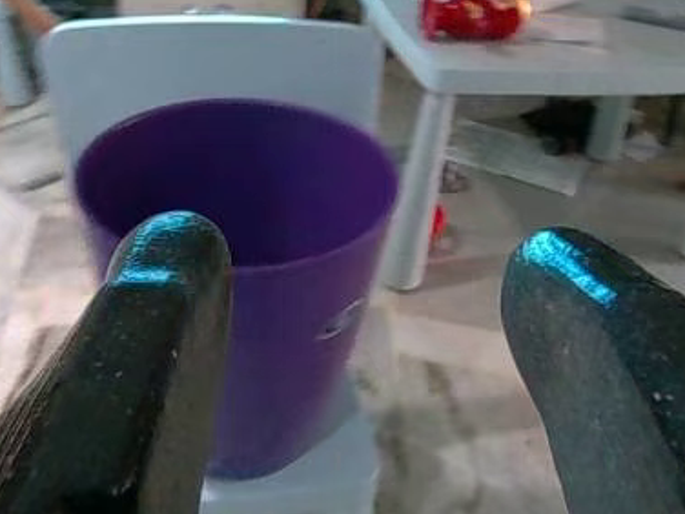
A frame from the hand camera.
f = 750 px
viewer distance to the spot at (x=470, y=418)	1.143 m
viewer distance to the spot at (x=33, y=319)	1.233 m
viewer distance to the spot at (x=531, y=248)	0.104 m
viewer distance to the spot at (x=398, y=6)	1.326 m
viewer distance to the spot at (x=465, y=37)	1.196 m
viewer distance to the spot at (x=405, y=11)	1.299 m
